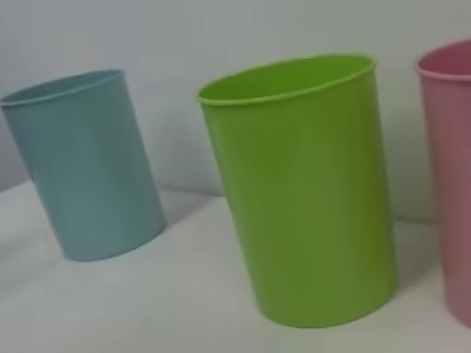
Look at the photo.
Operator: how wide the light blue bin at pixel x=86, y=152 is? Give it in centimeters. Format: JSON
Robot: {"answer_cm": 13.7}
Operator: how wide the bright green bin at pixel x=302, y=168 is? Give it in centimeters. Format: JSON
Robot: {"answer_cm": 13.4}
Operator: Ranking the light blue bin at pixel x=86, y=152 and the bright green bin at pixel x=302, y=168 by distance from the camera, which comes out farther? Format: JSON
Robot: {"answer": "light blue bin"}
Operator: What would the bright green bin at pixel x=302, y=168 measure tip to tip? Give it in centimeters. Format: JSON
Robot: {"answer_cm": 25.1}
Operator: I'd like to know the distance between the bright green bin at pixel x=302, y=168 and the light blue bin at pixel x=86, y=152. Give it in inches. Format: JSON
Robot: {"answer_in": 13.0}
